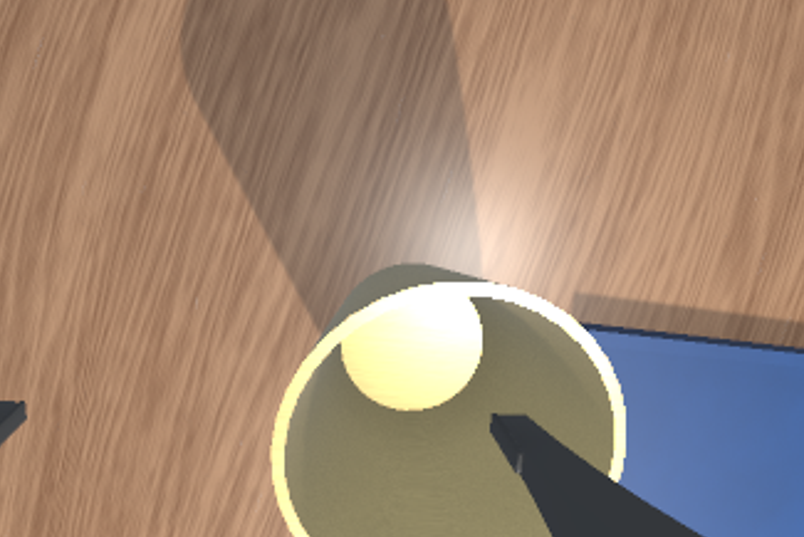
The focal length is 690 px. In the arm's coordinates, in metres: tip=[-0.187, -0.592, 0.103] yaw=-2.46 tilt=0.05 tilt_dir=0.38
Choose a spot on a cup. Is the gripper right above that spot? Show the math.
Cup: at (424, 444)
Going straight down, the gripper lands at: (294, 297)
Offset right in the image ≈ 0.048 m
Offset up in the image ≈ -0.044 m
Image right, in the arm's axes = (cos(yaw), sin(yaw)) = (cos(-2.46), sin(-2.46)) = (-0.777, -0.630)
Image up, in the arm's axes = (-sin(yaw), cos(yaw)) = (0.630, -0.777)
Move = offset right * image right + offset up * image up = 0.048 * (-0.777, -0.630) + (-0.044) * (0.630, -0.777) = (-0.065, 0.004) m
Target = tip + move = (-0.187, -0.592) + (-0.065, 0.004) = (-0.252, -0.588) m
Length of the move = sqrt((-0.065)^2 + 0.004^2) = 0.065 m
Lined up (within 0.02 m)? 0.065 >= 0.02, so no
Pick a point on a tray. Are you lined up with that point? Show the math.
Tray: at (778, 478)
Going straight down, the gripper lands at: (294, 297)
Offset right in the image ≈ 0.224 m
Offset up in the image ≈ -0.079 m
Image right, in the arm's axes = (cos(yaw), sin(yaw)) = (cos(-2.46), sin(-2.46)) = (-0.777, -0.630)
Image up, in the arm's axes = (-sin(yaw), cos(yaw)) = (0.630, -0.777)
Move = offset right * image right + offset up * image up = 0.224 * (-0.777, -0.630) + (-0.079) * (0.630, -0.777) = (-0.224, -0.080) m
Target = tip + move = (-0.187, -0.592) + (-0.224, -0.080) = (-0.411, -0.672) m
Length of the move = sqrt((-0.224)^2 + (-0.080)^2) = 0.238 m
Lined up (within 0.02 m)? 0.238 >= 0.02, so no
